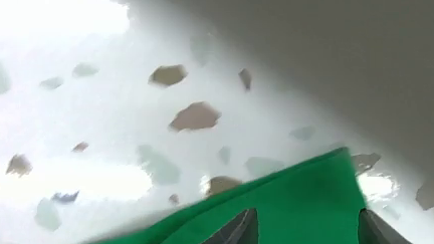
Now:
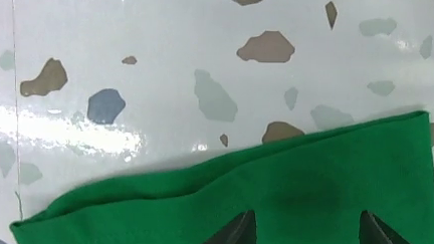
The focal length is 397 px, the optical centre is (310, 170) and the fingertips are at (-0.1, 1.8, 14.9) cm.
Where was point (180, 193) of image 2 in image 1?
out of view
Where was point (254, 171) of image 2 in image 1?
[203, 223]
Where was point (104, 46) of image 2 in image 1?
[57, 139]
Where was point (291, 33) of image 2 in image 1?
[215, 101]
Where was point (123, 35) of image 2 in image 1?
[71, 128]
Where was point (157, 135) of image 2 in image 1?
[114, 204]
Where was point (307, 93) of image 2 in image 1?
[239, 149]
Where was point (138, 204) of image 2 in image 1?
out of view
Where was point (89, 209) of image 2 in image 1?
out of view
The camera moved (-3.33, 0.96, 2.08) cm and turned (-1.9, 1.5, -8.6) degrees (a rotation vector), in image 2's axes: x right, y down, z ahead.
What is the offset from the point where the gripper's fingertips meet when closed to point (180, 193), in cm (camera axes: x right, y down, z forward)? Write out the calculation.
Same point in image 1: out of view, so can't triangulate
Depth ≈ 16.0 cm
Right of the camera = (x - centre x) * depth / focal length = (180 - 310) * 16.0 / 397 = -5.2 cm
Down from the camera = (y - centre y) * depth / focal length = (193 - 170) * 16.0 / 397 = 0.9 cm
Offset = (right, down, depth) - fingertips = (-5.2, 0.9, 16.0) - (-0.1, 1.8, 14.9) = (-5.1, -0.9, 1.1) cm
Would closing now pinch that exact spot? no
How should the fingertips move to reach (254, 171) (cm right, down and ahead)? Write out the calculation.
Same point in image 1: (203, 223)
Lens distortion: small
Without the rotation = (203, 223) rotated by (1.9, -1.5, 8.6) degrees = (186, 193)
Disparity in x = 186 - 254 = -68 px
Pixels from centre = 186 - 310 = -124 px
Depth = (focal length * move right - pixels from centre * move ahead) / disparity = (397 * (-3.33) - (-124) * 2.08) / (-68) = (-1322.01 - (-257.92)) / (-68) = -1064.09 / (-68) = 15.6 cm
Right of the camera = (x - centre x) * depth / focal length = (254 - 310) * 15.6 / 397 = -2.2 cm
Down from the camera = (y - centre y) * depth / focal length = (171 - 170) * 15.6 / 397 = 0.0 cm
Offset = (right, down, depth) - fingertips = (-2.2, 0.0, 15.6) - (-0.1, 1.8, 14.9) = (-2.1, -1.8, 0.7) cm
Would closing now pinch that exact spot? no
